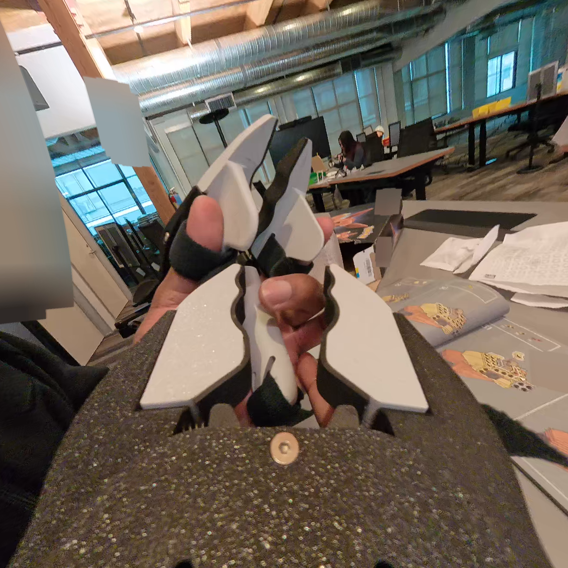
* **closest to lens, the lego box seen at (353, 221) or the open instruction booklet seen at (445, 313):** the open instruction booklet
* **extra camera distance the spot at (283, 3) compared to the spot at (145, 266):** 203 cm
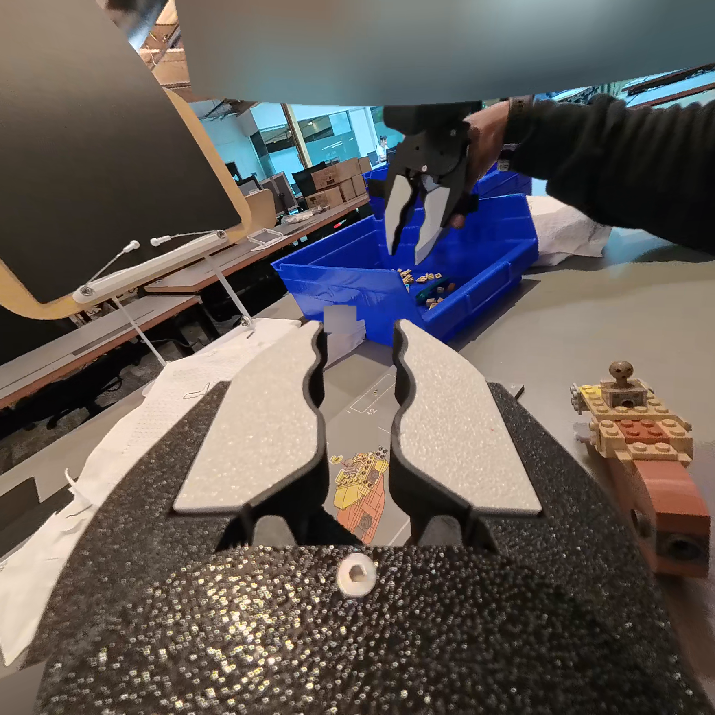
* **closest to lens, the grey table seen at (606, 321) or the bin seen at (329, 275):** the grey table
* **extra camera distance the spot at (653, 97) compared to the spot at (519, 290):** 249 cm
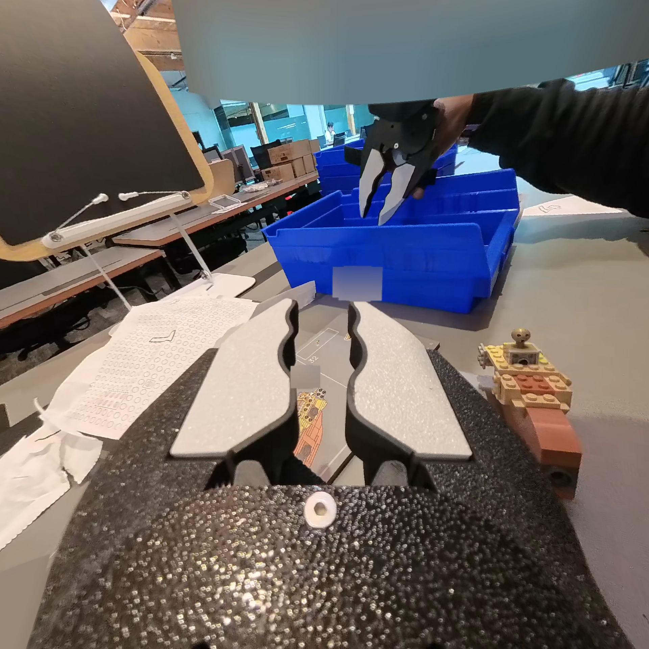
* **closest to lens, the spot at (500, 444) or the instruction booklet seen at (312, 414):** the spot at (500, 444)
